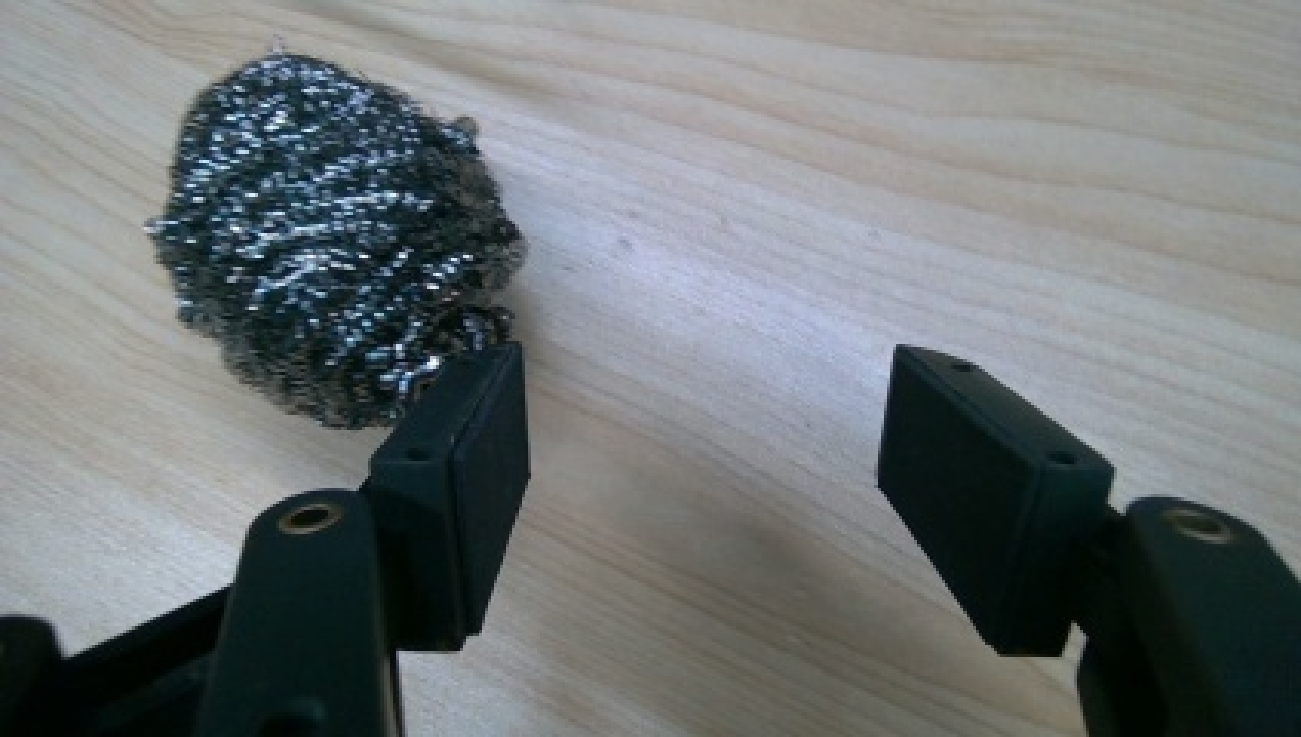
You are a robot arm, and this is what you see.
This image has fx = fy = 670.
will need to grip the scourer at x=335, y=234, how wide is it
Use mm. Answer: roughly 58 mm
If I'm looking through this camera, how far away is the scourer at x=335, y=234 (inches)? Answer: The scourer at x=335, y=234 sits about 4 in away.
